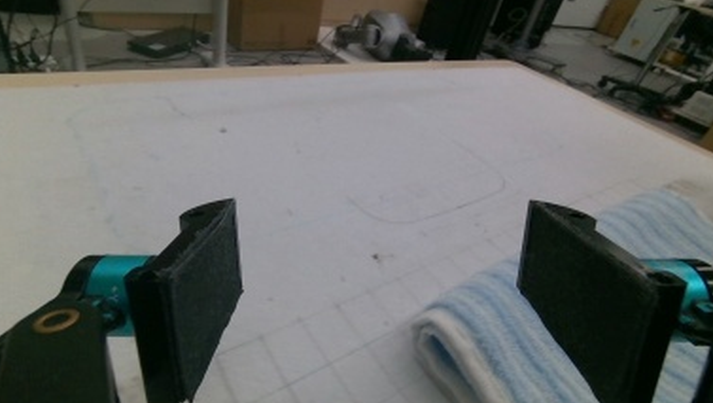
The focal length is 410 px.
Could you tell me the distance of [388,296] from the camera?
0.206 m

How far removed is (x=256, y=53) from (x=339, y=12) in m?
0.830

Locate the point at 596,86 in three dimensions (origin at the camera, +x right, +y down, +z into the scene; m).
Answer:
(1.810, -0.871, 3.164)

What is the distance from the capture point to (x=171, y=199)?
0.746ft

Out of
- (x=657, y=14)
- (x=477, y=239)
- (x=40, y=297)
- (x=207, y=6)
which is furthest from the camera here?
(x=657, y=14)

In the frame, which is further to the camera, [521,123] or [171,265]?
[521,123]

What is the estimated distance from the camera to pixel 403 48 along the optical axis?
2.459m

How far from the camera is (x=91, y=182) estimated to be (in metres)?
0.225

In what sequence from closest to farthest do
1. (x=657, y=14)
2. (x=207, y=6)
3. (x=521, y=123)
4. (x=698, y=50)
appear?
(x=521, y=123) < (x=207, y=6) < (x=698, y=50) < (x=657, y=14)

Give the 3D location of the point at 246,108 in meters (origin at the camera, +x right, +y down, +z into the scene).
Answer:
(-0.091, -0.077, 0.337)

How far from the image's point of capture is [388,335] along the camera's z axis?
0.187 m

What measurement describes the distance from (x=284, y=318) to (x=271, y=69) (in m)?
0.311

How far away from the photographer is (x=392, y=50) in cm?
249.9

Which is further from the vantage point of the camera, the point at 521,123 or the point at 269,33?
the point at 269,33

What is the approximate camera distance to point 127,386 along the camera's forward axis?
0.467 feet

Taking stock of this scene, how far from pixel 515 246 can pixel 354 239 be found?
10.6 centimetres

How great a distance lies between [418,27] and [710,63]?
7.433 ft

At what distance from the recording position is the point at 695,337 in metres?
0.068

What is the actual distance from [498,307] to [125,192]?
0.666 feet

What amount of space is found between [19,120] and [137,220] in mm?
132

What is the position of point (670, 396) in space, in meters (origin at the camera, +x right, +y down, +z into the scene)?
(0.146, 0.091, 0.195)

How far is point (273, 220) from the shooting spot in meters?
0.233

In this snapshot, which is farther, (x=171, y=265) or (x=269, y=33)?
(x=269, y=33)
